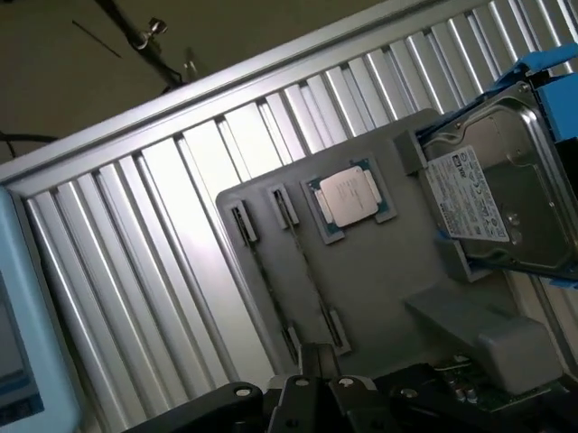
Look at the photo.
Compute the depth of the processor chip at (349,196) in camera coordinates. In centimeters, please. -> 29.1 centimeters.
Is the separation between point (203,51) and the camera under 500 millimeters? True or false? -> False.
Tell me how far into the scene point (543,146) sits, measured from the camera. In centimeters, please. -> 15.9 centimeters.
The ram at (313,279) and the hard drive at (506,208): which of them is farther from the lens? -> The ram.
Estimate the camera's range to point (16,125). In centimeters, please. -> 119.0 centimeters.
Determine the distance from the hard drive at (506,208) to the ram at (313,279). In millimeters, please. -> 155 millimeters.
